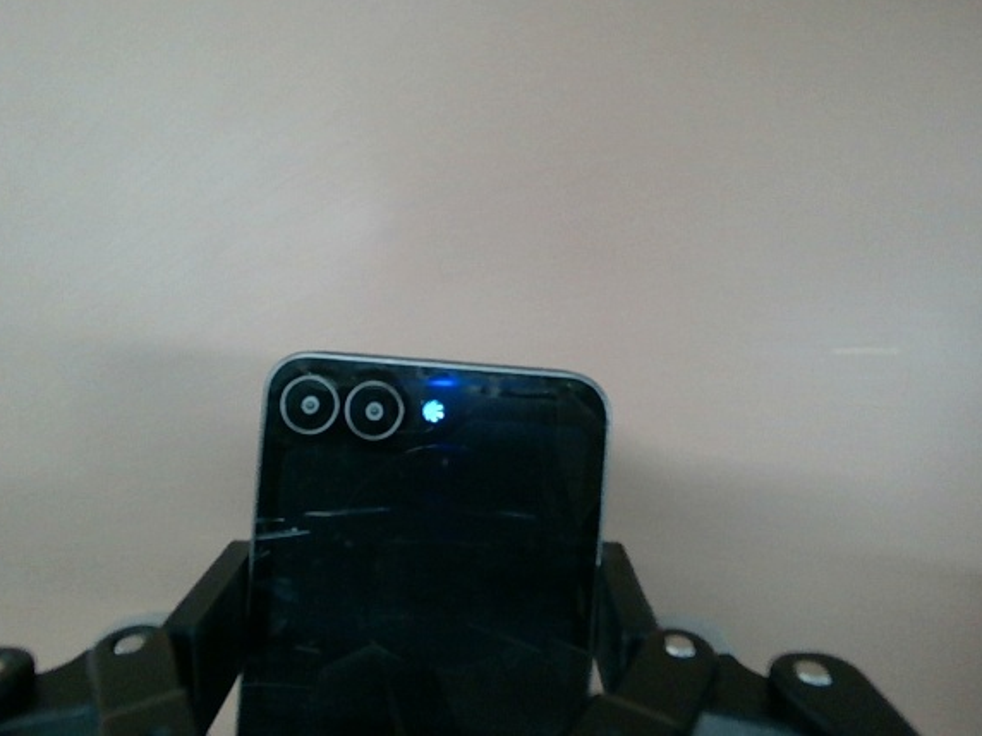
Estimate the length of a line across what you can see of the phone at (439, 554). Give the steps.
Real size: about 7.4 cm
Opposite edges: (253, 541), (595, 565)
Size in pixels = sqrt((595 - 253)^2 + (565 - 541)^2) = 343 px
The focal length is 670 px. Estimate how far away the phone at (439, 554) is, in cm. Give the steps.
Depth = focal length * real size / size in pixels = 670 * 7.4 / 343 = 14.5 cm
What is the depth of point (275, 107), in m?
0.23
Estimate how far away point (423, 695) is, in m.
0.14
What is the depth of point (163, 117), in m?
0.23
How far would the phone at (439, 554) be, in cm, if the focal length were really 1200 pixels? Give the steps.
Depth = focal length * real size / size in pixels = 1200 * 7.4 / 343 = 25.9 cm
